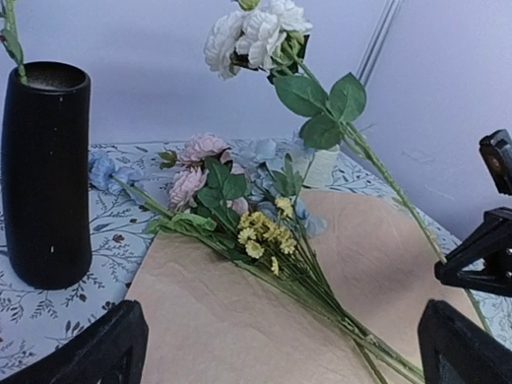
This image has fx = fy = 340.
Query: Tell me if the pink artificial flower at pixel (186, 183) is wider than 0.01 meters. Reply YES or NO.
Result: YES
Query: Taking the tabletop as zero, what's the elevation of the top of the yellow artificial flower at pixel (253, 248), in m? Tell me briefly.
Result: Its top is 0.043 meters up.
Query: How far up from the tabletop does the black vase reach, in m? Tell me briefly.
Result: It stands 0.210 meters high.
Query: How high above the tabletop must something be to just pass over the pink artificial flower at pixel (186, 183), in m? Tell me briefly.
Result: Its top is 0.073 meters up.
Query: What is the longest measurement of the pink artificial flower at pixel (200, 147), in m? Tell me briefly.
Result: around 0.065 meters
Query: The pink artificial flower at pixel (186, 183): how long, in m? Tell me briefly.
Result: It comes to about 0.063 meters.
